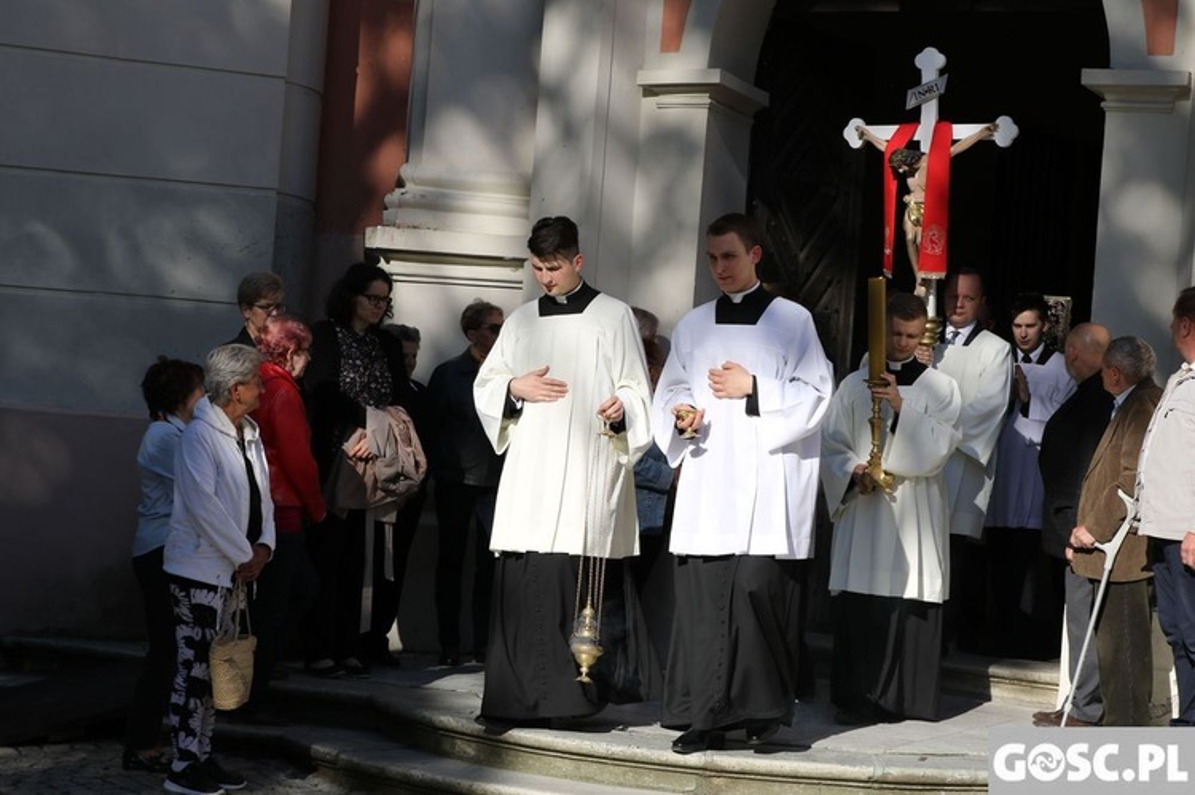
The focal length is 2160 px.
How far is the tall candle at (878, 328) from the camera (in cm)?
780.5
